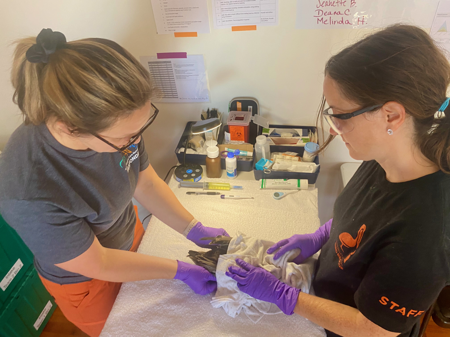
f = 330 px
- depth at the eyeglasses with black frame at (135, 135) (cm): 76.7
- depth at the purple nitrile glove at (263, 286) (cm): 81.3
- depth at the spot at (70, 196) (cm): 73.1
